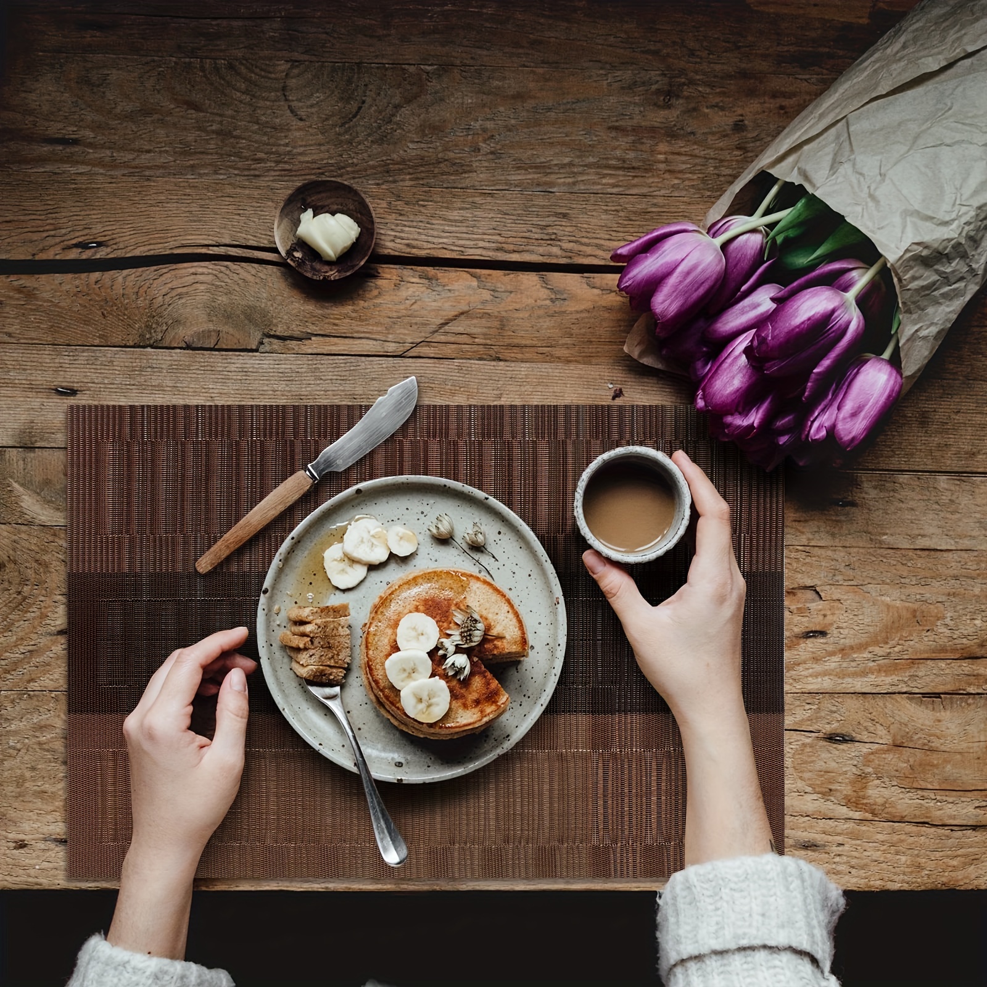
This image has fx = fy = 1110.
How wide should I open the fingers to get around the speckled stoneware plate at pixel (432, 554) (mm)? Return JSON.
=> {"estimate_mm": 191}
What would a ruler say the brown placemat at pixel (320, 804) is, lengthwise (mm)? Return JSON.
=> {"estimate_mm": 459}
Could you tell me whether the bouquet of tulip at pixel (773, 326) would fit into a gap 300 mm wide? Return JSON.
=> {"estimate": true}
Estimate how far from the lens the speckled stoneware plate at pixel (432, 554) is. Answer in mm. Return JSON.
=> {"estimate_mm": 704}
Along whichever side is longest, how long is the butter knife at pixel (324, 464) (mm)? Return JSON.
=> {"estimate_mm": 179}
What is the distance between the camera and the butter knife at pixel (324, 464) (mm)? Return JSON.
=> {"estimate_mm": 702}
